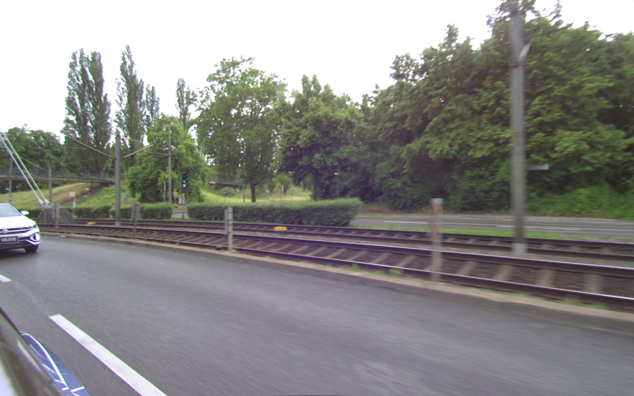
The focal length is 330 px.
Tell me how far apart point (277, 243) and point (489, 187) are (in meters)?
16.3

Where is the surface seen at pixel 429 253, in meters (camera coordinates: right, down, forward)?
(2.70, 1.26, 7.56)

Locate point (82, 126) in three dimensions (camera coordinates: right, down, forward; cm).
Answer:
(-4723, -1410, 6787)

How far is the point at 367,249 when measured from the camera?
8.45 m

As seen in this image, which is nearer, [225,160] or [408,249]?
[408,249]

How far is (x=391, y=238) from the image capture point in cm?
1094

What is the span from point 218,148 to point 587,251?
31.7 meters

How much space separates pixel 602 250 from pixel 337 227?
9395mm

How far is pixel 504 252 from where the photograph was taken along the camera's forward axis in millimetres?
7686

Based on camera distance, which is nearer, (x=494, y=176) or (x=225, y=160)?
(x=494, y=176)

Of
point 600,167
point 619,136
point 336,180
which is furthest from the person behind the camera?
point 336,180

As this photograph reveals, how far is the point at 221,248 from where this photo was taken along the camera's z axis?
389 inches

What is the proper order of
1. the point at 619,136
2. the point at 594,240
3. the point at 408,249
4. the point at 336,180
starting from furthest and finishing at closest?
1. the point at 336,180
2. the point at 619,136
3. the point at 594,240
4. the point at 408,249

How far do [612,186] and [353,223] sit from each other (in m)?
16.4

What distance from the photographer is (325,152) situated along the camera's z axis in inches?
1110

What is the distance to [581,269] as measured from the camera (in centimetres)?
581

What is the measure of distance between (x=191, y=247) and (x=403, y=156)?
17.8m

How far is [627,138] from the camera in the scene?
57.8 ft

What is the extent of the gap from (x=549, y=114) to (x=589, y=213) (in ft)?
19.7

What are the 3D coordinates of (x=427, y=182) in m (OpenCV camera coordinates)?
(9.21, -1.10, 26.21)

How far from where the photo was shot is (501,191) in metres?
20.9

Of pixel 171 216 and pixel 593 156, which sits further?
pixel 171 216

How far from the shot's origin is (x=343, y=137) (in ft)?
90.3
